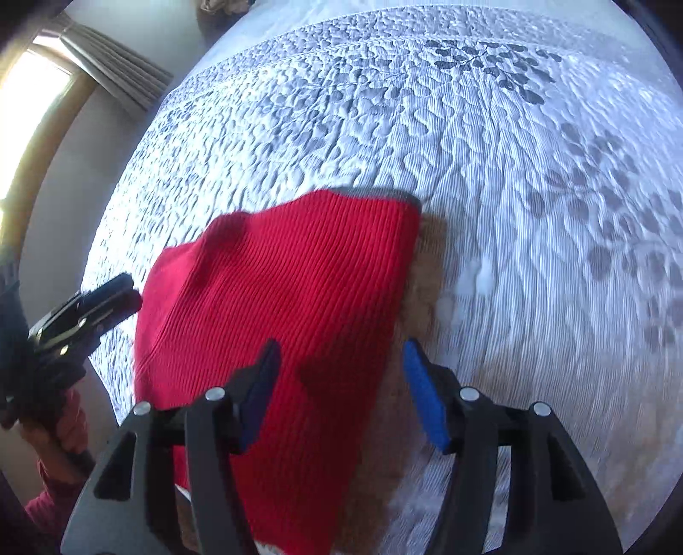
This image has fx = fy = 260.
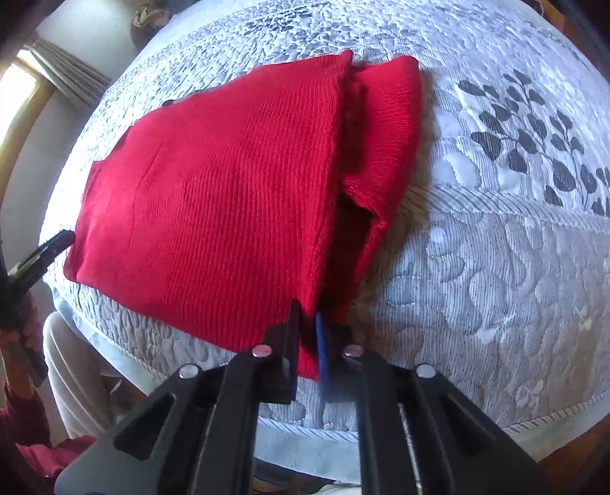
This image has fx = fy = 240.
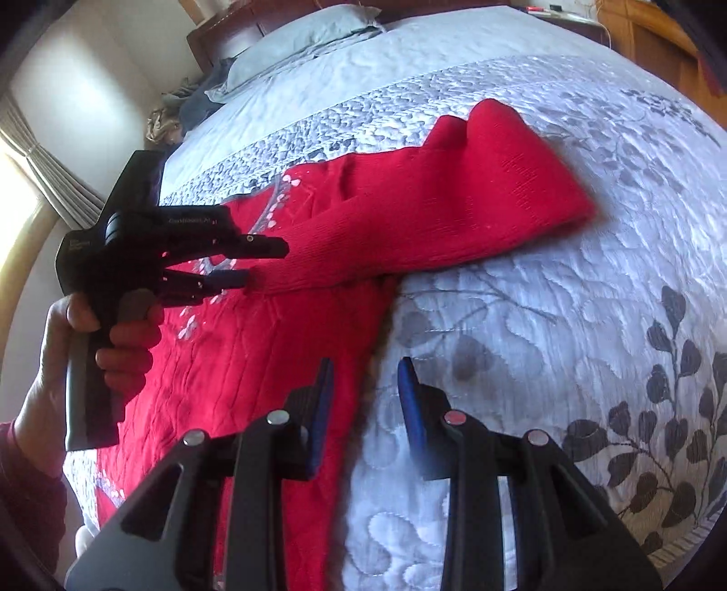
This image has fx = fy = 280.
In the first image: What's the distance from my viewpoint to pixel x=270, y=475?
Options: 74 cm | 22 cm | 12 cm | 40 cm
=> 12 cm
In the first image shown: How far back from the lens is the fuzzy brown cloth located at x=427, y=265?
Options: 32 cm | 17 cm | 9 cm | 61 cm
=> 17 cm
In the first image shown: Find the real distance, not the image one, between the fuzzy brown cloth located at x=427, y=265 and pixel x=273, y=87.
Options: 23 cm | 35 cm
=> 35 cm
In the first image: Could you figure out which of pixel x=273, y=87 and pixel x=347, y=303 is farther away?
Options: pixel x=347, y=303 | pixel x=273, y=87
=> pixel x=273, y=87
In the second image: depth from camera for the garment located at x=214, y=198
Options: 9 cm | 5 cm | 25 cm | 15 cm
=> 15 cm
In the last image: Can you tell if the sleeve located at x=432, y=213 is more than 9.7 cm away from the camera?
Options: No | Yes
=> Yes
